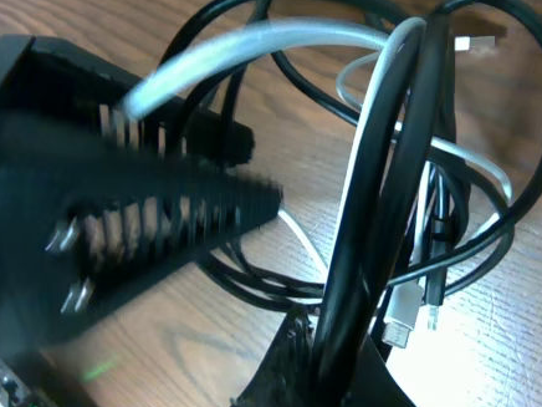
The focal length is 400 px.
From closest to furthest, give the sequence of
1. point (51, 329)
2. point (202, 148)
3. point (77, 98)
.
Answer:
point (51, 329), point (77, 98), point (202, 148)

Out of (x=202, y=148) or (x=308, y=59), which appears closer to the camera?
(x=202, y=148)

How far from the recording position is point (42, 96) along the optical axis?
0.142 meters

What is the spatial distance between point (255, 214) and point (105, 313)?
0.053 metres

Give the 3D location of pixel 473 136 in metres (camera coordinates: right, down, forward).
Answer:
(0.104, -0.035, 0.198)

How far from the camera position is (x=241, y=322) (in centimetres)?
31.7

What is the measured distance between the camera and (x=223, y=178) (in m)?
0.124

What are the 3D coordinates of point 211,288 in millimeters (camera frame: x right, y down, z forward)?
(-46, 67, 330)

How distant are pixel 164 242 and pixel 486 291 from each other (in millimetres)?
171

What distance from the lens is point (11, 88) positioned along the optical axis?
0.123 meters

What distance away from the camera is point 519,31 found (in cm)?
17.8

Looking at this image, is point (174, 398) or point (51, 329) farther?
point (174, 398)

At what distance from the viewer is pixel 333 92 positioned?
0.786 feet

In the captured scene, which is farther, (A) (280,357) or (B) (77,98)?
(B) (77,98)

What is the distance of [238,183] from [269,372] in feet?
0.225

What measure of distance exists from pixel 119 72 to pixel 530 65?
7.12 inches

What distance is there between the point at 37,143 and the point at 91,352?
427 mm

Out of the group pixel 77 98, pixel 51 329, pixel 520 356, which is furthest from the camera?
pixel 520 356

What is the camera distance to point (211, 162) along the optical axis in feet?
0.557

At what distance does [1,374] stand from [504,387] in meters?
0.566

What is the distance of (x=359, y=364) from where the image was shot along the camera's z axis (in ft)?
0.221

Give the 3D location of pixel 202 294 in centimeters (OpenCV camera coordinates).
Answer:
(-5.5, 7.4, 33.9)

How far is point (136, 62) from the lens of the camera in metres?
0.340
